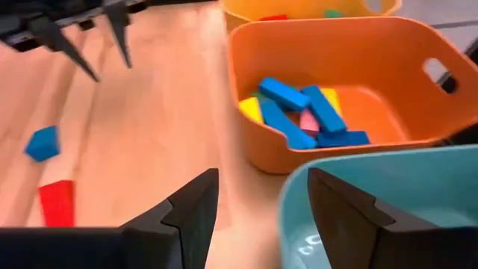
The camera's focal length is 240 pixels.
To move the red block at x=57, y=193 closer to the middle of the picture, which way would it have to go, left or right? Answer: Right
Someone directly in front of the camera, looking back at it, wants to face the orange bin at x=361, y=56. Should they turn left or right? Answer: Left
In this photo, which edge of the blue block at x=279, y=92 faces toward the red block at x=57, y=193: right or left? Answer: Left
